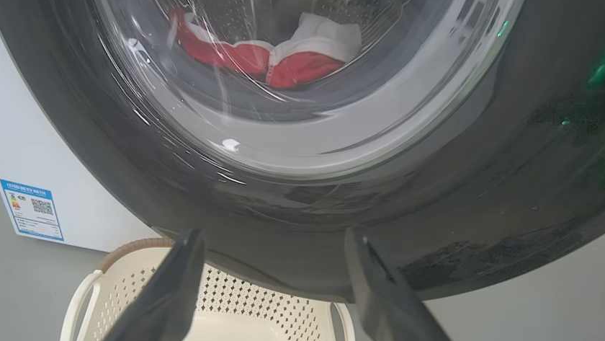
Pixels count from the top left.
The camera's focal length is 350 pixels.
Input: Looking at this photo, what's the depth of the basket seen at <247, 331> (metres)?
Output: 0.522
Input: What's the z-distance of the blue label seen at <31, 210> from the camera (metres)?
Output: 0.475
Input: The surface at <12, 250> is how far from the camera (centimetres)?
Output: 51.2
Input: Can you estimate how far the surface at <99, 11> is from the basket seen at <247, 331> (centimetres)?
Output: 45.7
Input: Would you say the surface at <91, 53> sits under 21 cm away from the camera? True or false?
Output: False.
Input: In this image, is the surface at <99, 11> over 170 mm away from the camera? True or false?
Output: True.
